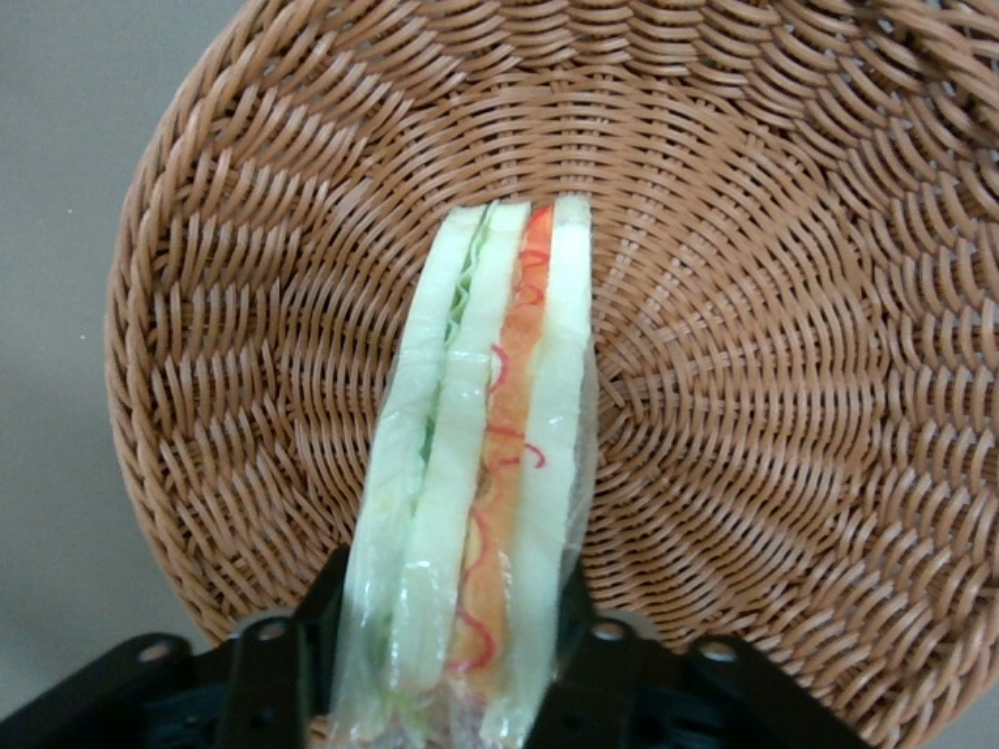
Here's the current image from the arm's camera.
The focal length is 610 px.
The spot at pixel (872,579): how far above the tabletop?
3 centimetres

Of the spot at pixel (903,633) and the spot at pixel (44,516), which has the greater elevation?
the spot at pixel (903,633)

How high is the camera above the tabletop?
23 centimetres

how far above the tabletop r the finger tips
8 centimetres

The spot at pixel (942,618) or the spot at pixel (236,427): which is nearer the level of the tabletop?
the spot at pixel (236,427)

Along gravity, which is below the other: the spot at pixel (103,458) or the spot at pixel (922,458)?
the spot at pixel (103,458)

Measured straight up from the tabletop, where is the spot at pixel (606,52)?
2 centimetres

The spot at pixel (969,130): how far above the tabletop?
5 centimetres

